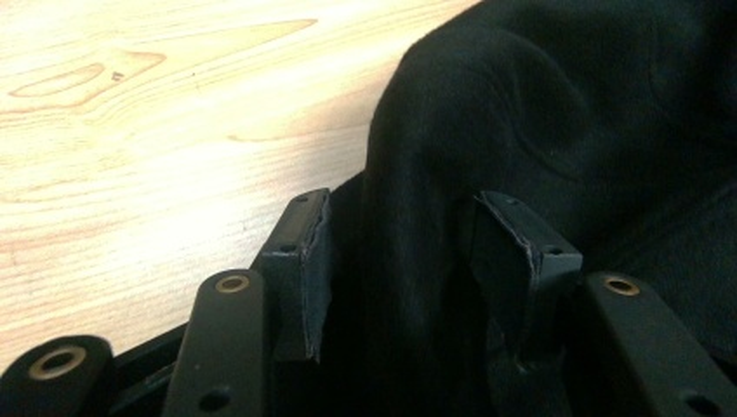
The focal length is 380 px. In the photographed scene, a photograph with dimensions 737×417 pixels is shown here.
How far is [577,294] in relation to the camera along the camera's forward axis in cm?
7.1

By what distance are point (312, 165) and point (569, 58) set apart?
0.102 metres

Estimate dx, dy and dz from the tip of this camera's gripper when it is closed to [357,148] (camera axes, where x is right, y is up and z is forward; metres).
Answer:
(-0.015, 0.028, 0.051)

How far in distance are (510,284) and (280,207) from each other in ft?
0.316

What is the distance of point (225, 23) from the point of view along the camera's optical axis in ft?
0.585

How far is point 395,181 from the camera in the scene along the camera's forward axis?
91 mm

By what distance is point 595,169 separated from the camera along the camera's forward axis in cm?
13.6

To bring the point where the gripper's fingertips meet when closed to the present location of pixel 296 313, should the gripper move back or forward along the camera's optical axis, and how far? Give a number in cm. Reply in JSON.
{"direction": "back", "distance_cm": 3.4}

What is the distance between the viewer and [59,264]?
134 mm

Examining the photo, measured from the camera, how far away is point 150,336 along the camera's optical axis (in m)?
0.129

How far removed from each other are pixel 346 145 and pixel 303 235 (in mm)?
87

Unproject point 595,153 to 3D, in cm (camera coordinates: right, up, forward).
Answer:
(8.2, 2.0, 13.5)

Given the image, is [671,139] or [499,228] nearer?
[499,228]

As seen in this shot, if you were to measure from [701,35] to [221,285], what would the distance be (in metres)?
0.178

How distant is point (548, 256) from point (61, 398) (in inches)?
3.14

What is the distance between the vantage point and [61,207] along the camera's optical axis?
0.141m

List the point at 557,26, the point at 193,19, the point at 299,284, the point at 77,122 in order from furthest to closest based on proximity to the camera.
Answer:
the point at 193,19 → the point at 77,122 → the point at 557,26 → the point at 299,284

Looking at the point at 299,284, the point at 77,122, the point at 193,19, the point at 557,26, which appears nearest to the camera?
the point at 299,284

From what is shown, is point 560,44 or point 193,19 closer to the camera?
point 560,44

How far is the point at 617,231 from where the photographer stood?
0.445 feet

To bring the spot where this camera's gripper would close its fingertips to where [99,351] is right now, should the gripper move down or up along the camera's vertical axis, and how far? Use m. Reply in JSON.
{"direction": "down", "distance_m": 0.020}

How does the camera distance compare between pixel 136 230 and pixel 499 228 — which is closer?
pixel 499 228

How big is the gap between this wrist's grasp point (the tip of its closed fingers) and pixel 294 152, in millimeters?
68

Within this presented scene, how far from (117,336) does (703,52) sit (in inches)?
8.90

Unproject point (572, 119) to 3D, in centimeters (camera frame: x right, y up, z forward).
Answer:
(7.0, 3.1, 12.9)

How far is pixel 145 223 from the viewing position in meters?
0.142

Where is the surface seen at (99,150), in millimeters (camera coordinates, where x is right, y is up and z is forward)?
(-108, 24, 150)
